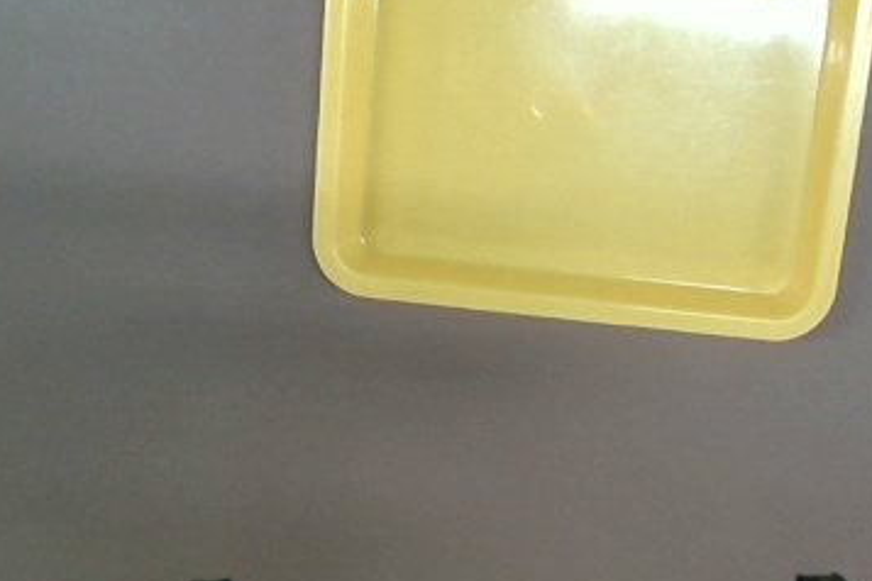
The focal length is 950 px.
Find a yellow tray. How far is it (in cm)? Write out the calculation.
Position in the image: (592, 89)
Edges: (323, 75), (858, 131)
Apparent size = √((858 − 323)² + (131 − 75)²) = 538 px
Actual size ≈ 32.8 cm
Depth = focal length × actual size ÷ apparent size = 950 × 32.8 ÷ 538 = 57.9 cm
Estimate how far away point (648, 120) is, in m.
0.60
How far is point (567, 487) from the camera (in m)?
0.65
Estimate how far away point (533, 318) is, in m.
0.63
